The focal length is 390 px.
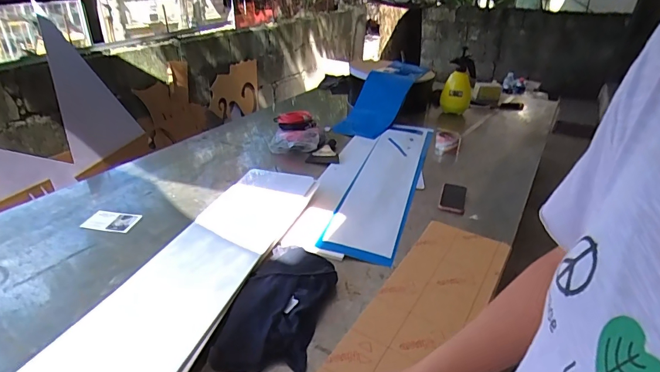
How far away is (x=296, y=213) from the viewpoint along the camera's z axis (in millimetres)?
1115

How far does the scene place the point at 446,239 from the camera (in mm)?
1002

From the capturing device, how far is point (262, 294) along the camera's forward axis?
77.6 cm

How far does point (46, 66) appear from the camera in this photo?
2059mm

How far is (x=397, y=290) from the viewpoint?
0.83 m

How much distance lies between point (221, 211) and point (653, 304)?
97.8 cm

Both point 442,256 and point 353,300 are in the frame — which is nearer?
point 353,300

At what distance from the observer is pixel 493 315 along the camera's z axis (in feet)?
1.48

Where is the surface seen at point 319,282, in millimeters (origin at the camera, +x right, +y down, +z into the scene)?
(-21, 202, 827)

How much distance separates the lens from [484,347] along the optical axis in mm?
441

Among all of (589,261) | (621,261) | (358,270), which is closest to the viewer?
(621,261)

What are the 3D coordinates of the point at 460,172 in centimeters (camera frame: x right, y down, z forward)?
(44.7, -4.7, 135.3)

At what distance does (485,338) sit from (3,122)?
7.357 ft

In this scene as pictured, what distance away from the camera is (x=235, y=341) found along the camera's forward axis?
69.2cm

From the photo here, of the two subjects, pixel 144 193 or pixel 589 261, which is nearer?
pixel 589 261

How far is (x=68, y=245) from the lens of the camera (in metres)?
1.02

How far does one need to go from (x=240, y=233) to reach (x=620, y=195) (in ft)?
3.13

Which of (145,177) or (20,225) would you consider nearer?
(20,225)

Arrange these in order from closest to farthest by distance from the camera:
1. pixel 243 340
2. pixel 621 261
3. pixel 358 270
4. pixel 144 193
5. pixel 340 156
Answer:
pixel 621 261, pixel 243 340, pixel 358 270, pixel 144 193, pixel 340 156

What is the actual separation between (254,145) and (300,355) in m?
0.99

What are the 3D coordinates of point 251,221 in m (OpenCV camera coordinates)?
(-0.218, 0.098, 1.089)

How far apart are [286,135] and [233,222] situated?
22.33 inches

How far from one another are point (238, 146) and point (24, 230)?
0.75m
